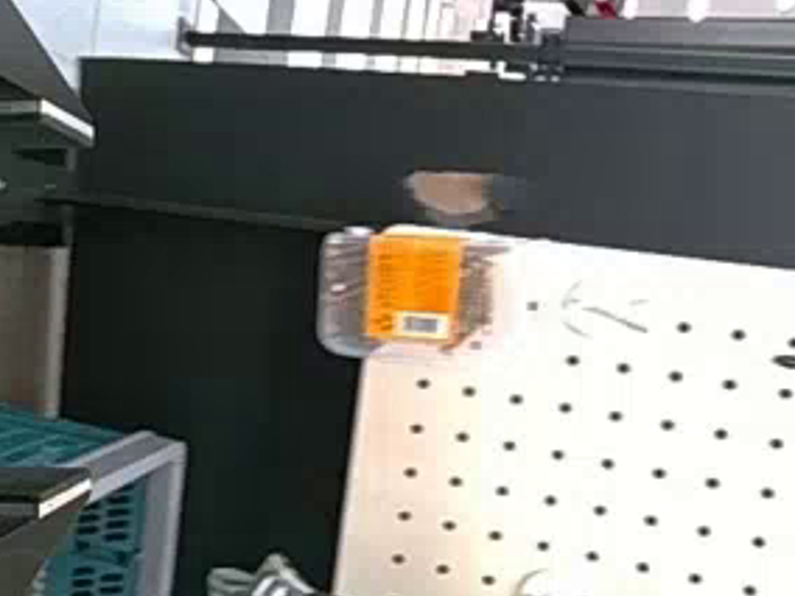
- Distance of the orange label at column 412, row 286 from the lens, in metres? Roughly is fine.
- 0.29 m
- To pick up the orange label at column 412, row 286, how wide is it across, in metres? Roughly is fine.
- 0.04 m
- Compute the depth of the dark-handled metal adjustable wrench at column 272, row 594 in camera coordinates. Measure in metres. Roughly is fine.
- 0.31 m
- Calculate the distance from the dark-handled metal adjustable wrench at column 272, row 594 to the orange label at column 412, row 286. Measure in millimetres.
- 177 mm
